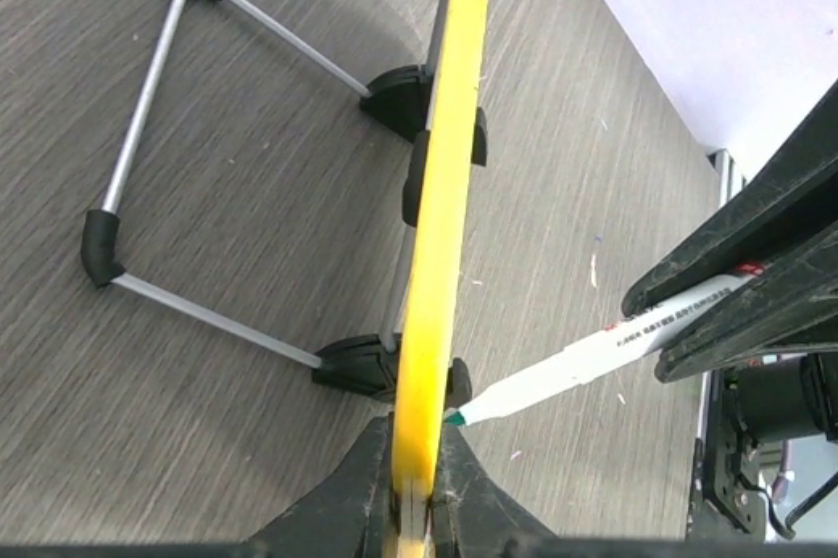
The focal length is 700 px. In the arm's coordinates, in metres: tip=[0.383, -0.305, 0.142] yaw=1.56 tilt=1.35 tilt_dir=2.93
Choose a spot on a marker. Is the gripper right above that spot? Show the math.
Marker: at (634, 337)
Where the gripper would land: (170, 511)
Offset right in the image ≈ 0.041 m
Offset up in the image ≈ 0.023 m
Image right, in the arm's axes = (cos(yaw), sin(yaw)) = (cos(1.56), sin(1.56)) = (0.011, 1.000)
Image up, in the arm's axes = (-sin(yaw), cos(yaw)) = (-1.000, 0.011)
Move = offset right · image right + offset up · image up = 0.041 · (0.011, 1.000) + 0.023 · (-1.000, 0.011) = (-0.023, 0.041) m
Goal = tip + move = (0.383, -0.305) + (-0.023, 0.041) = (0.360, -0.264) m
Length of the move = √((-0.023)² + 0.041²) = 0.047 m
Lined up (within 0.02 m)? 0.047 ≥ 0.02, so no
